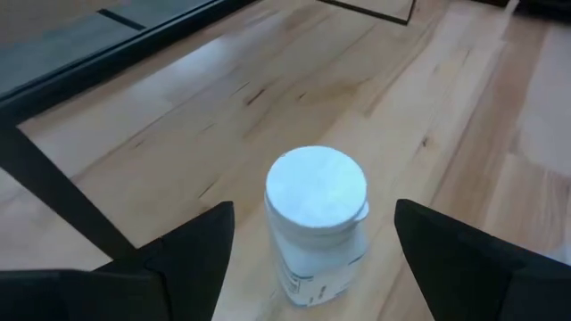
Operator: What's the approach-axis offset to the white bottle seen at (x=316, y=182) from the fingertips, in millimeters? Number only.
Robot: 6
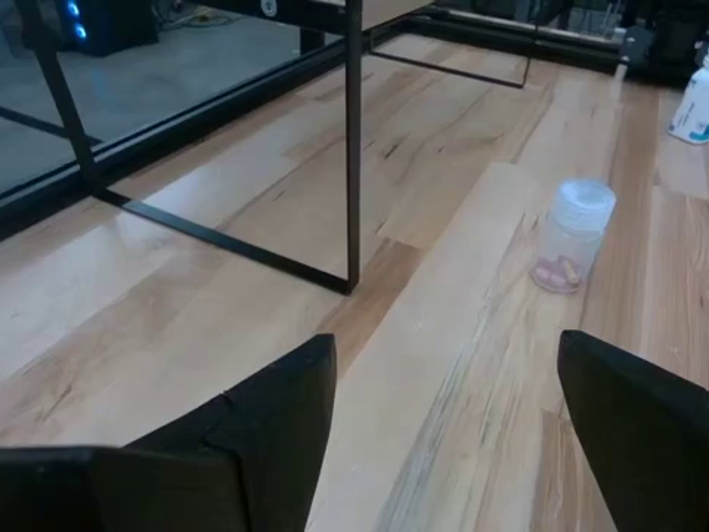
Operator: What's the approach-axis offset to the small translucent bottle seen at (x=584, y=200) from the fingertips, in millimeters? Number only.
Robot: 159
